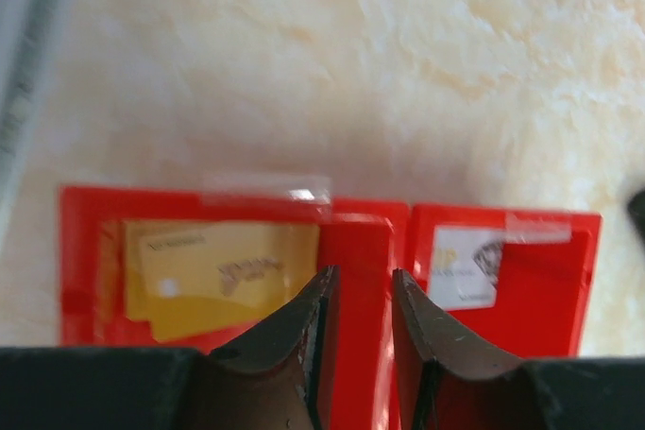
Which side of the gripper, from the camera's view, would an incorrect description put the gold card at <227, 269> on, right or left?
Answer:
right
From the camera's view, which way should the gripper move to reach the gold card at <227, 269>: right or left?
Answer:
left
